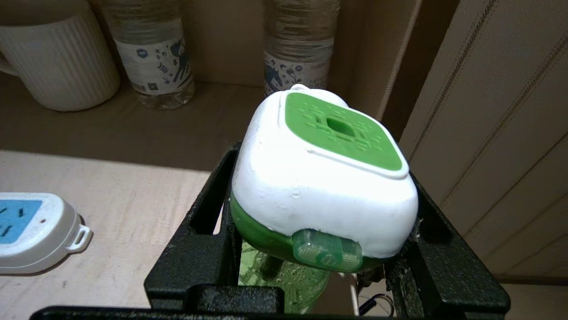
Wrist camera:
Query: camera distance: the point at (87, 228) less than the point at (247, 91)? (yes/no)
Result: Yes
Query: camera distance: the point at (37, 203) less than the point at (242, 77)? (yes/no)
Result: Yes
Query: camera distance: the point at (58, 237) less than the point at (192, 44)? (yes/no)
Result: Yes
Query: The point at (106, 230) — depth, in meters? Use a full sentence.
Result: In this image, the depth of the point at (106, 230) is roughly 0.228 m.
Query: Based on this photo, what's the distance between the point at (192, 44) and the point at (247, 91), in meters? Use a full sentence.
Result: Measured point to point, the point at (192, 44) and the point at (247, 91) are 0.082 m apart.
